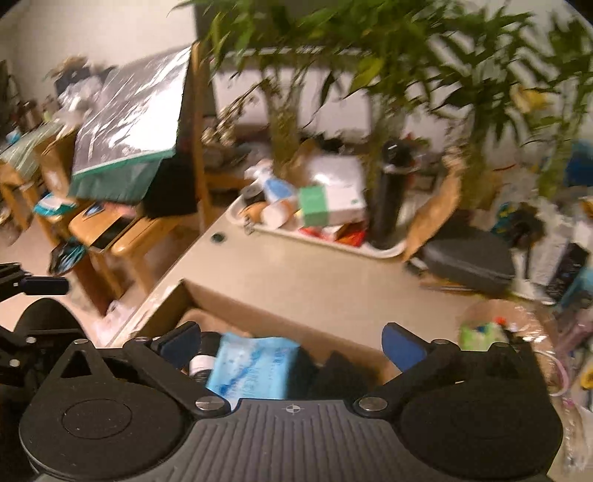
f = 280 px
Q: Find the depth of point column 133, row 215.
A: 0.729 m
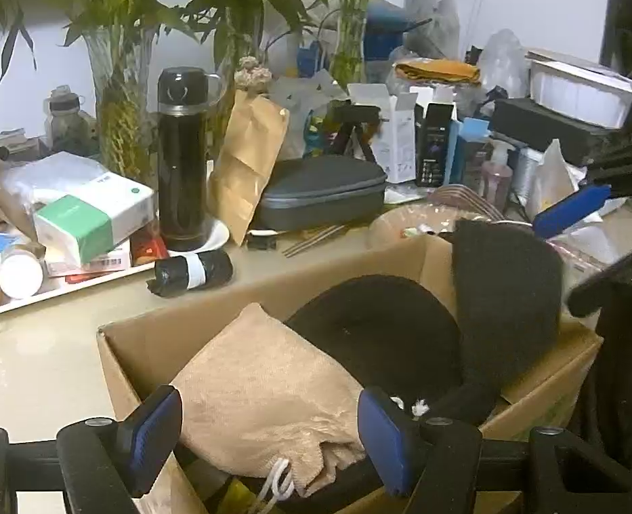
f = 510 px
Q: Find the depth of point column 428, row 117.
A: 0.837 m
